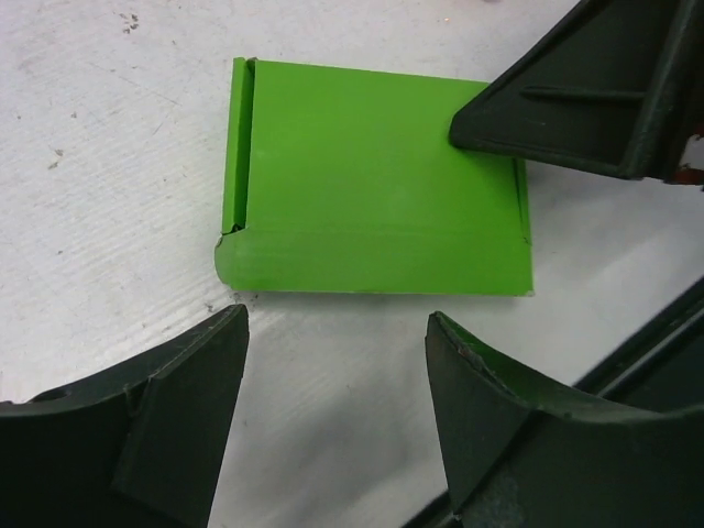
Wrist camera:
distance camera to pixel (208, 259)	19cm
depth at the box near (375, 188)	18cm
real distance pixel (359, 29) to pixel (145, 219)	15cm
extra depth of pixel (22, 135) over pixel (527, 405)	12cm
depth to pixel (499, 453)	7cm
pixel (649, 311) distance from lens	22cm
